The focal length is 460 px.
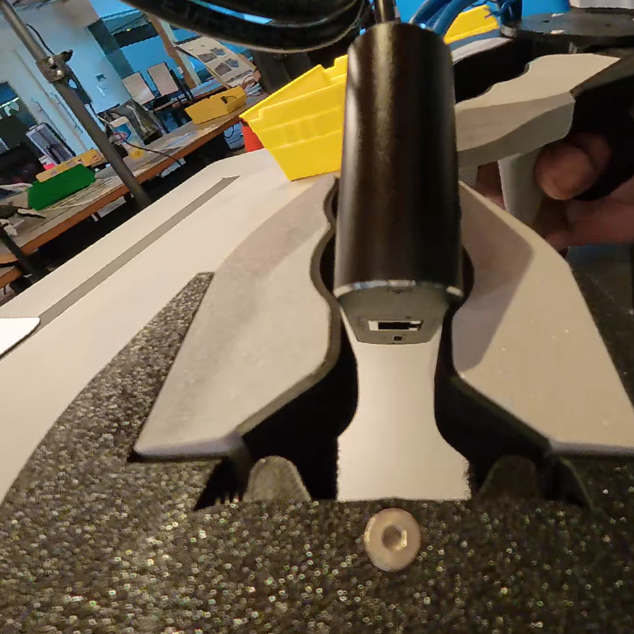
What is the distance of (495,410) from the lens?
0.221 feet

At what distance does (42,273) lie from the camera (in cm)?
174.4

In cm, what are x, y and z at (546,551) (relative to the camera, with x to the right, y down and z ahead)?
(2.5, 2.4, 5.1)

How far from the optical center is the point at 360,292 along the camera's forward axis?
80mm

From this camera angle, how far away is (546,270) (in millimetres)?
86

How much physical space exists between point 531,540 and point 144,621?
3.9cm

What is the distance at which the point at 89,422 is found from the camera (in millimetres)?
76

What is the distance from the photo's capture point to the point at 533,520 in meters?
0.05

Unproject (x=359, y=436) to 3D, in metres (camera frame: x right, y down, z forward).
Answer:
(0.025, 0.053, 0.236)

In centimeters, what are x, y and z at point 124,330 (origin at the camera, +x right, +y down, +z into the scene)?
(-16.3, 0.3, 46.5)

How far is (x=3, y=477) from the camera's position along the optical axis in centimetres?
36.1

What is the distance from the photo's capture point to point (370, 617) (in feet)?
0.17

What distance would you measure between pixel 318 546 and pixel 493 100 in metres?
0.13

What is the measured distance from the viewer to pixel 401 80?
0.08 metres
